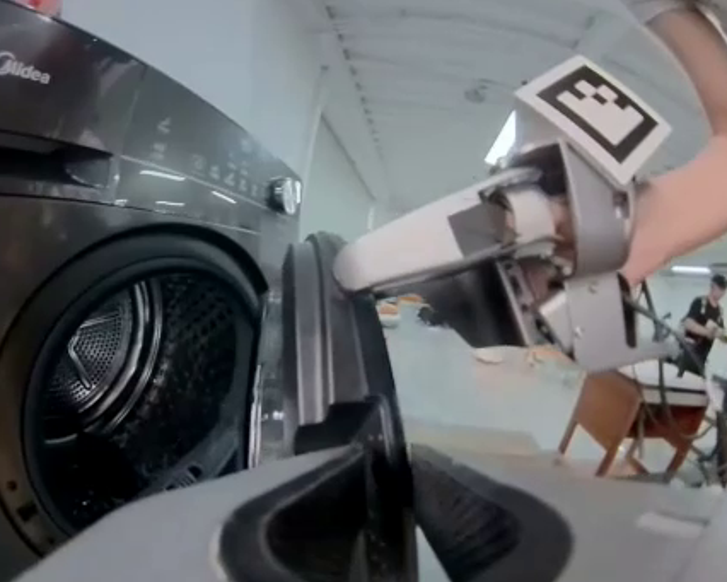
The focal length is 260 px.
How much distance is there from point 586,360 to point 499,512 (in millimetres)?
91

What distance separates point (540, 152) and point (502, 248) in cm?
4.5

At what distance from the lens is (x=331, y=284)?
0.132 meters

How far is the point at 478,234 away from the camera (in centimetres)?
10.4

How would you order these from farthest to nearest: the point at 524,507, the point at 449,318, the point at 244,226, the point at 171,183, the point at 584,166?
1. the point at 244,226
2. the point at 171,183
3. the point at 449,318
4. the point at 584,166
5. the point at 524,507

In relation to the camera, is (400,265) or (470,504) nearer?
(470,504)

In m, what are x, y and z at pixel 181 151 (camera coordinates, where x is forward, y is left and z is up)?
(0.236, 0.195, 0.155)

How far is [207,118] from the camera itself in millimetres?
261

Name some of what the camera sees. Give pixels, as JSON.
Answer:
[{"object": "drum", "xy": [125, 384]}]

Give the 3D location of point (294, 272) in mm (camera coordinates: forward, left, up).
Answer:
(137, 37, 10)

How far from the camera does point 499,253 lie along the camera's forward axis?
0.344 feet

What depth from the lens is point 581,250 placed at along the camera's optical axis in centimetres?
9.1

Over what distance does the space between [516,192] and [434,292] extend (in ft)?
0.262

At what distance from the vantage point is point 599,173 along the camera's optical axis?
0.271ft

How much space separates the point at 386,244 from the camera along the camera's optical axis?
118 mm

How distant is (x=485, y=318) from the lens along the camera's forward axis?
0.154 metres

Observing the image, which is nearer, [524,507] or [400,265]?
[524,507]

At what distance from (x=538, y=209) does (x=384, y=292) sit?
8.3 centimetres
